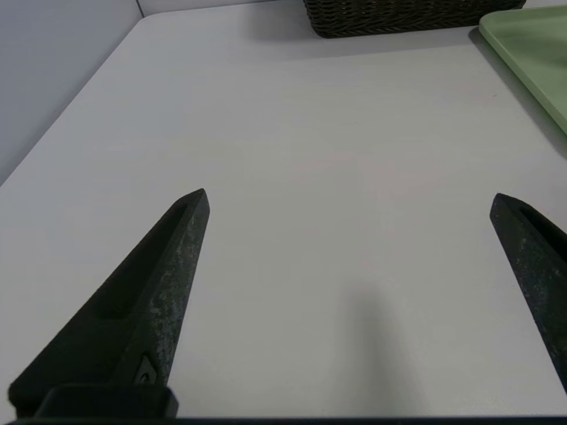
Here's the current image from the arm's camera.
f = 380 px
(1) Tell me how far into the scene the surface at (4, 65) sits, measured from the camera. (Unit: mm)
Solution: 337 mm.
(2) Measure how far the surface at (362, 372) and the surface at (477, 91) are from each other. (Unit: mm)
Solution: 265 mm.
(3) Of the surface at (523, 75) and the surface at (426, 205), which is a longer way from the camera?
Solution: The surface at (523, 75).
